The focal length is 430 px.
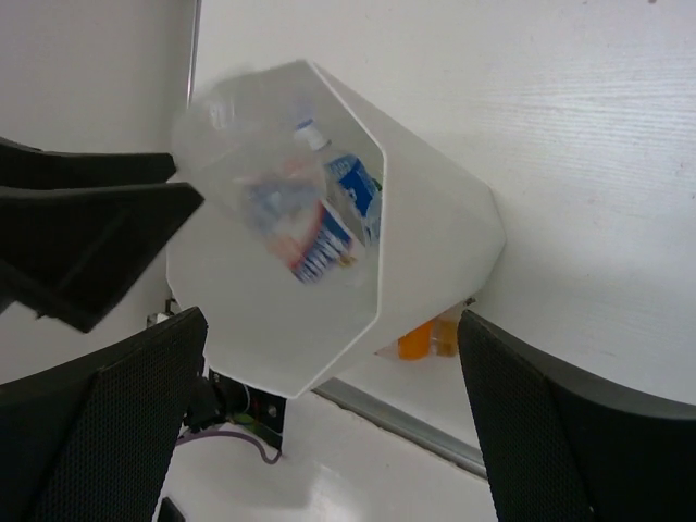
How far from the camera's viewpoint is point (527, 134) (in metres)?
0.44

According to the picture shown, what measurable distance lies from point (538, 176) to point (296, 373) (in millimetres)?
317

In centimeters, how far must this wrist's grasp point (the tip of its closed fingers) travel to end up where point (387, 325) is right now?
13.7

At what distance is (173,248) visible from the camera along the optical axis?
1.195 ft

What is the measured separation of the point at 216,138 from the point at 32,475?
304mm

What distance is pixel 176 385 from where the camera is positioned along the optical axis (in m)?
0.12

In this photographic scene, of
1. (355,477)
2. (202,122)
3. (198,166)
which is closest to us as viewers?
(202,122)

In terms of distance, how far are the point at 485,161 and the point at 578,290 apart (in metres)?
0.17

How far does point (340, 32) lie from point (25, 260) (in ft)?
1.70

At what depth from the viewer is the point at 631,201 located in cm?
38.9

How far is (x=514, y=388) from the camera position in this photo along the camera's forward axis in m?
0.10

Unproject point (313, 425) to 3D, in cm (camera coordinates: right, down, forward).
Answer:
(-5.2, 23.9, 64.3)

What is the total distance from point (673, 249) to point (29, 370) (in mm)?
965

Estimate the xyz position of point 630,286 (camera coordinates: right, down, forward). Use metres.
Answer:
(0.263, 0.018, 0.394)

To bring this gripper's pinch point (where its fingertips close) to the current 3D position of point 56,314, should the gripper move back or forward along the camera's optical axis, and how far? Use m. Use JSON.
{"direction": "forward", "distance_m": 0.046}

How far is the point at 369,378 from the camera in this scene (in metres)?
0.58

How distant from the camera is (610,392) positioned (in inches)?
3.06

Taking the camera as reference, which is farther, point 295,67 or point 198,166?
point 198,166

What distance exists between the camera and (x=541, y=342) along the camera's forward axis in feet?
1.46

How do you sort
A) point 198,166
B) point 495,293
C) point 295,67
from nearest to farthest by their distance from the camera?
point 295,67 < point 198,166 < point 495,293

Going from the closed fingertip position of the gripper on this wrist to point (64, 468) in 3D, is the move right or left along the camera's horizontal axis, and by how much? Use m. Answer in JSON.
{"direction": "left", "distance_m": 0.045}

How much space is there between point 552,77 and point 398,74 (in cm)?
18.4

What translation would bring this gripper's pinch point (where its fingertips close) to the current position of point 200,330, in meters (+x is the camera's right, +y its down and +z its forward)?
(-0.045, 0.005, -0.002)

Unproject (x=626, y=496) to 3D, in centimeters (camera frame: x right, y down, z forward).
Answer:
(4.1, 3.4, 6.2)

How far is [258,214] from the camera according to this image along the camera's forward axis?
1.306ft

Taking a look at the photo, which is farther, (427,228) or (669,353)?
(669,353)

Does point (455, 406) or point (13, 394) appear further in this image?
point (455, 406)
